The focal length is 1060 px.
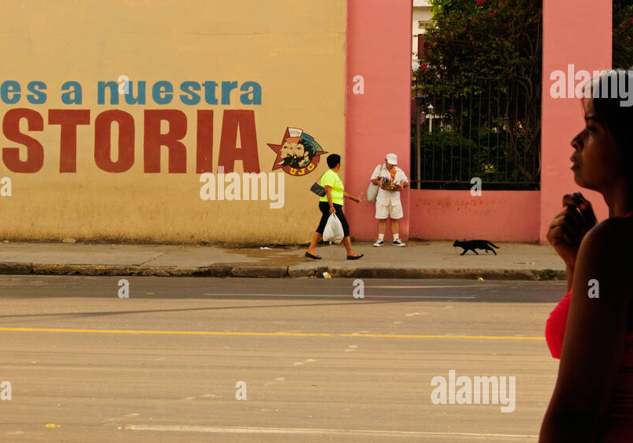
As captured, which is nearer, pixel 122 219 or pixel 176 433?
pixel 176 433

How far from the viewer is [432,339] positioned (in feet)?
31.5

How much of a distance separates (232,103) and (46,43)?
11.4 ft

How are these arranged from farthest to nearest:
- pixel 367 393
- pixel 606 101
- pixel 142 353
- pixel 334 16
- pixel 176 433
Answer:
1. pixel 334 16
2. pixel 142 353
3. pixel 367 393
4. pixel 176 433
5. pixel 606 101

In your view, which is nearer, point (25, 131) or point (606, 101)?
point (606, 101)

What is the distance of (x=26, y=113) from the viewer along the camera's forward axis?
60.3ft

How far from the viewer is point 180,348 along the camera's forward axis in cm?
895

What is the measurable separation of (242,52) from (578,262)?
16.4m

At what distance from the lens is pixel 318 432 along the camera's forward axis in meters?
6.20

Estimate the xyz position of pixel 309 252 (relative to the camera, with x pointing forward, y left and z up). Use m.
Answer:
(16.47, 0.12, -0.49)

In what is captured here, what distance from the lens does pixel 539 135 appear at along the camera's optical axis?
63.1 feet

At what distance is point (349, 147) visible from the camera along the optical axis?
18.5 meters

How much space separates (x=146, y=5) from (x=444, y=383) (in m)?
12.4

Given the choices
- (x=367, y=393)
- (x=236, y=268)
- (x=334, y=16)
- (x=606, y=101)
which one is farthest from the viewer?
(x=334, y=16)

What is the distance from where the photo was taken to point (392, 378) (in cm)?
781

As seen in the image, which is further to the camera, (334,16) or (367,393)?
(334,16)

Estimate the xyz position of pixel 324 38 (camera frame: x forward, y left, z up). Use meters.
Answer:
(18.27, -0.14, 3.16)

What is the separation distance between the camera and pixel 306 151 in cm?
1833

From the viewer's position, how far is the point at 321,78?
18.3 metres

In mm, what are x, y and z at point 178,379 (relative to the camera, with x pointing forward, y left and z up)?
(7652, 1007, -1148)

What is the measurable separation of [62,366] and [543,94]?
40.0ft

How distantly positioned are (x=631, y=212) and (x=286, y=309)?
9.35 metres

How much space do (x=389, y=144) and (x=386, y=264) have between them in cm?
346
